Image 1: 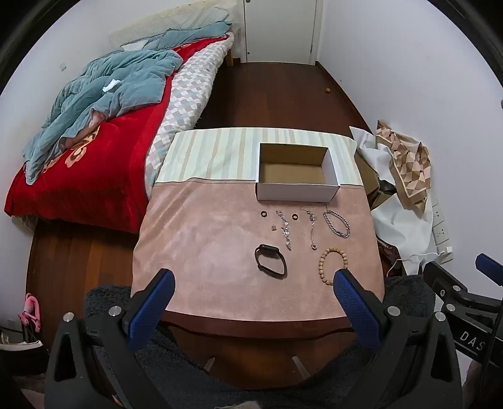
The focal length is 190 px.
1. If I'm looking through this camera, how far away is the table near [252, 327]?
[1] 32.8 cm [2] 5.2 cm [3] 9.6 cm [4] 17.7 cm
1
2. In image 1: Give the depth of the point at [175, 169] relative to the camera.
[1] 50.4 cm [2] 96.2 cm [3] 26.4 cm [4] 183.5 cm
1
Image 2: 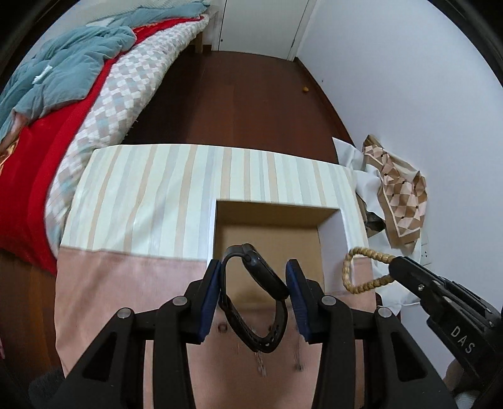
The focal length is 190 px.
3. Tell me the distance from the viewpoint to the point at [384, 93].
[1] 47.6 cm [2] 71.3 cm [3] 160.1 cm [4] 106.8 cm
2
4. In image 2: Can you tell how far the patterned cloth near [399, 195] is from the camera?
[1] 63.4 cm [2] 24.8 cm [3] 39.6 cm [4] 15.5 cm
1
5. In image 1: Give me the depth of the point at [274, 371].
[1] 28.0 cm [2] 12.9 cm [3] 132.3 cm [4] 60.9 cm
4
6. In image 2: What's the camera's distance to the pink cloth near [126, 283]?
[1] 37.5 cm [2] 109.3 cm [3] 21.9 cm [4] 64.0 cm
3
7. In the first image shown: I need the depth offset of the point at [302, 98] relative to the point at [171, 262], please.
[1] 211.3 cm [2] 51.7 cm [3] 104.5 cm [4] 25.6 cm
3
